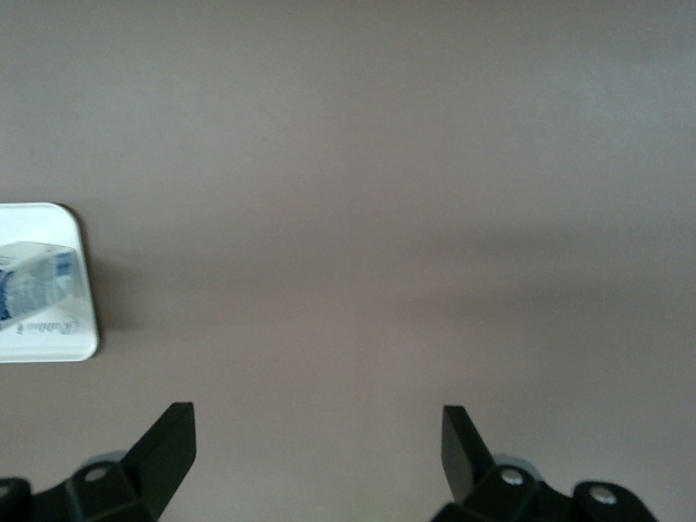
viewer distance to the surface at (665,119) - 20.0 in
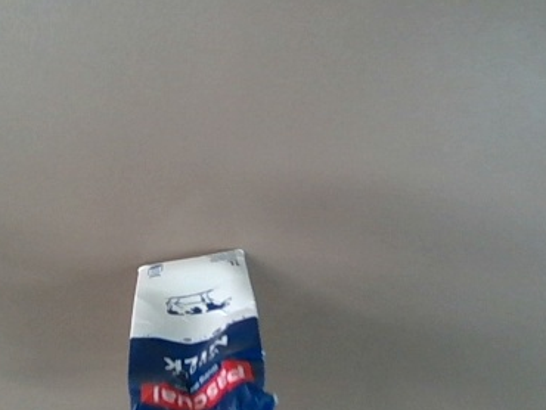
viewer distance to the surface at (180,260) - 15.2 in
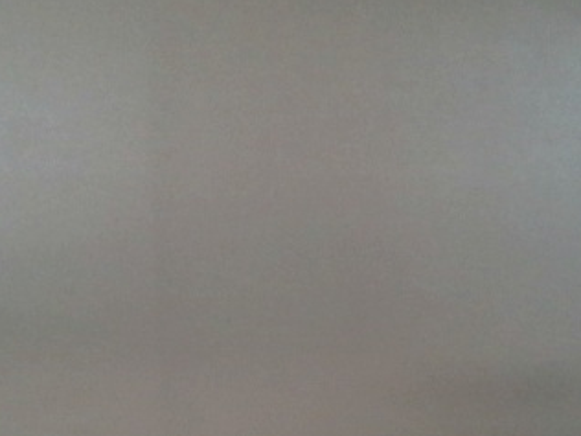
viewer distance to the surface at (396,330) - 23.1 in
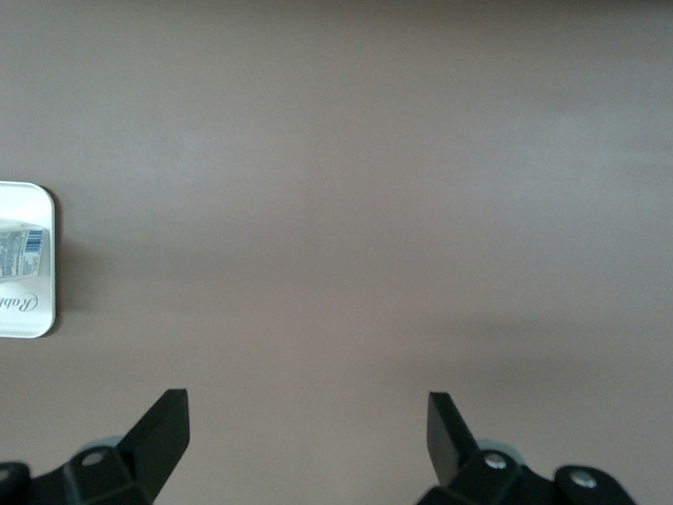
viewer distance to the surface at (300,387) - 23.6 in
